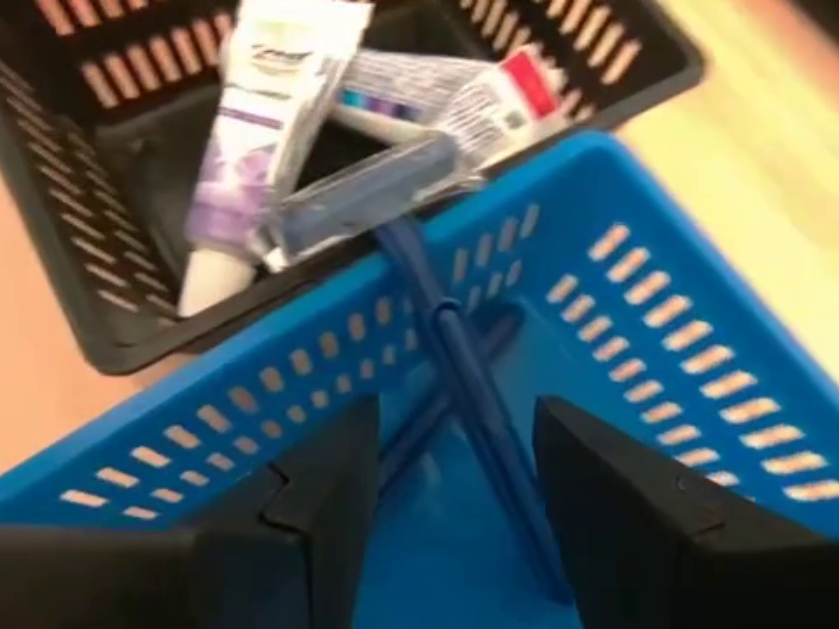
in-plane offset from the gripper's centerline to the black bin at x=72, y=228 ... 84 mm to the left; 31 mm up.
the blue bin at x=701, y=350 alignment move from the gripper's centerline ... 56 mm to the right; 2 mm up.
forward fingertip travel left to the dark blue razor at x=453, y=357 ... 9 mm.
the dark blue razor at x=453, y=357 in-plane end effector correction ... 3 mm to the left; 8 mm up.
